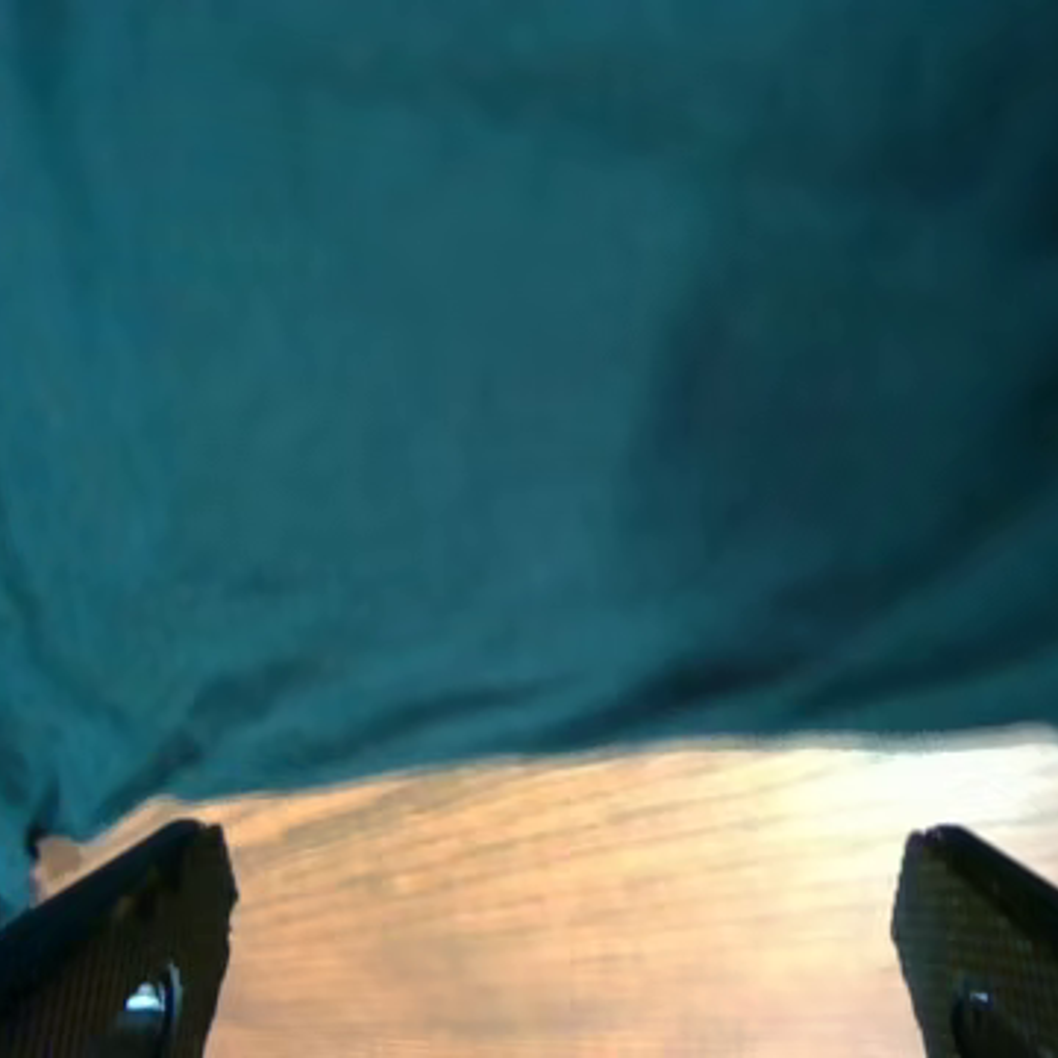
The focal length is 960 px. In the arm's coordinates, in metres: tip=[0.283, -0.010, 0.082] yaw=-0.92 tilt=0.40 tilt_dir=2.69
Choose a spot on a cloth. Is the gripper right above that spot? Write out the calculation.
Cloth: pixel (324, 392)
Where the gripper would land: (746, 456)
Gap right in the picture ≈ -0.084 m
Gap up in the picture ≈ -0.004 m
Picture right, in the arm's axes = (cos(yaw), sin(yaw)) = (cos(-0.92), sin(-0.92)) = (0.606, -0.796)
Picture up, in the arm's axes = (-sin(yaw), cos(yaw)) = (0.796, 0.606)
Move = gap right * picture right + gap up * picture up = -0.084 * (0.606, -0.796) + (-0.004) * (0.796, 0.606) = (-0.054, 0.064) m
Goal = tip + move = (0.283, -0.010) + (-0.054, 0.064) = (0.229, 0.054) m
Distance to move = sqrt((-0.054)^2 + 0.064^2) = 0.084 m
Lined up (within 0.02 m)? 0.084 >= 0.02, so no
